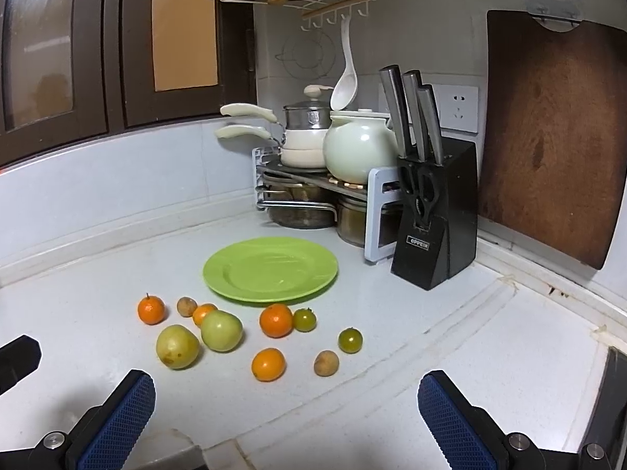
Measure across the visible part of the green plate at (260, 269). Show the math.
True span ≈ 21.8 cm
Edge pixels: (202, 273), (337, 266)
Span in pixels = √((337 − 202)² + (273 − 266)²) = 135 px
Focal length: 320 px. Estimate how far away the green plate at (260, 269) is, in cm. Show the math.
Depth = focal length × true span ÷ span in pixels = 320 × 21.8 ÷ 135 = 51.7 cm
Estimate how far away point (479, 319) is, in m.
0.40
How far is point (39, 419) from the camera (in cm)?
25.7
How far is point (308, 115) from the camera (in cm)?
61.8
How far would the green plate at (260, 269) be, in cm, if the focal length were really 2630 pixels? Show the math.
Depth = focal length × true span ÷ span in pixels = 2630 × 21.8 ÷ 135 = 424.7 cm
